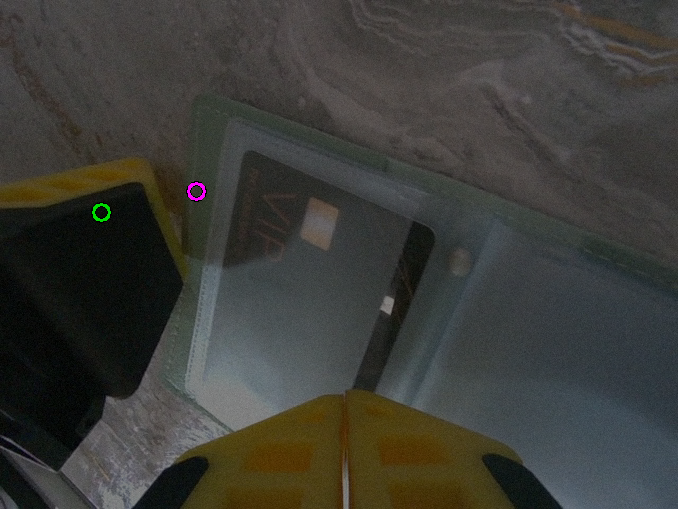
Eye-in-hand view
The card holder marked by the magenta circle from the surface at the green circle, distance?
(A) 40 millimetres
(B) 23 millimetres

A

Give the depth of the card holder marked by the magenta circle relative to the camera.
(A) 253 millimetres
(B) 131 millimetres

B

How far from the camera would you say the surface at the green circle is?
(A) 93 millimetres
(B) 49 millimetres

A

